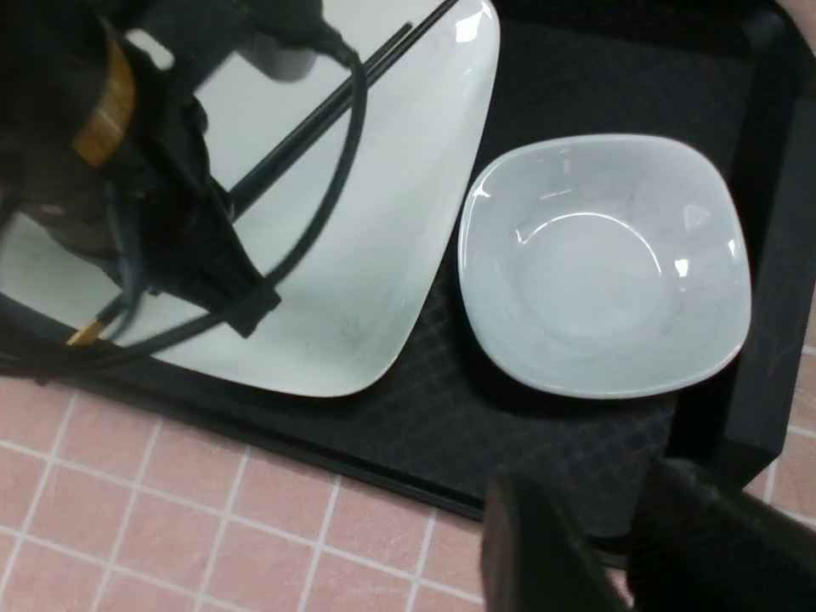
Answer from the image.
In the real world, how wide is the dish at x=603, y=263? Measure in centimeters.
roughly 13.1 cm

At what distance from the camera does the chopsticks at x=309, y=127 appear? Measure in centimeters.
roughly 42.1 cm

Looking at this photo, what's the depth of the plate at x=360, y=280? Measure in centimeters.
roughly 39.9 cm

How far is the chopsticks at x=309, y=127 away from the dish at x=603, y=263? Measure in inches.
roughly 6.7 in

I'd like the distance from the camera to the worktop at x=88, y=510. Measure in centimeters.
roughly 40.1 cm

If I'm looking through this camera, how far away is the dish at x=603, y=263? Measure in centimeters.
roughly 39.2 cm

